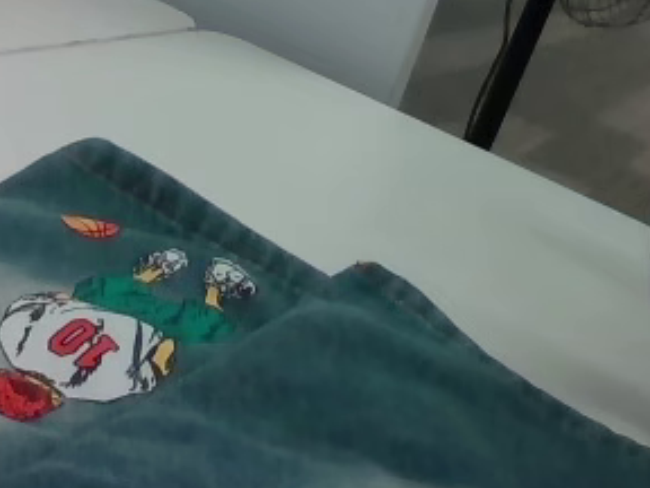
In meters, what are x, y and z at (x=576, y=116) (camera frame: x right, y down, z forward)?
(0.618, -0.313, 3.360)

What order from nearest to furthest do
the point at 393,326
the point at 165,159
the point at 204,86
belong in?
the point at 393,326 < the point at 165,159 < the point at 204,86

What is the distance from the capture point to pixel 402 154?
0.86 metres

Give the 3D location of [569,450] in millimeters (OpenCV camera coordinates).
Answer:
(95, 80, 541)

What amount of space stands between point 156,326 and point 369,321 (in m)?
0.09

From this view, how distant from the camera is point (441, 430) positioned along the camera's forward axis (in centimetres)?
51.9

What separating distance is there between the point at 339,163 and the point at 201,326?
273 mm

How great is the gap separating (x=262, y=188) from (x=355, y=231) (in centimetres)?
5.5

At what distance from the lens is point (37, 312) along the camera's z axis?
0.51 meters

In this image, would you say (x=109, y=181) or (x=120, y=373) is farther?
(x=109, y=181)

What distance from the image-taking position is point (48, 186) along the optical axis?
0.61m

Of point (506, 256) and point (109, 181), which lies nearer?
point (109, 181)

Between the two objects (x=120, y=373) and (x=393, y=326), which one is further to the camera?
(x=393, y=326)

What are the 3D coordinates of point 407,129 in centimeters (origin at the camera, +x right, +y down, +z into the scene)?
(5.5, -7.6, 91.5)

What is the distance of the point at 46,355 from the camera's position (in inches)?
19.11

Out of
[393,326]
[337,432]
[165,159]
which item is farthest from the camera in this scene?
[165,159]

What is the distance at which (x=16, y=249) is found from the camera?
0.55 m

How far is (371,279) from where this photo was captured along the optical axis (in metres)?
0.61

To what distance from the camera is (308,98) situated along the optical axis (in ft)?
2.98

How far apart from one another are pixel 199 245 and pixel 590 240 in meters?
0.30

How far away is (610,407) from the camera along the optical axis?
2.016ft

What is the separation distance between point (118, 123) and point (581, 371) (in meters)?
0.28

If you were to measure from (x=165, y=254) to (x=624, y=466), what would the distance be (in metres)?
0.21
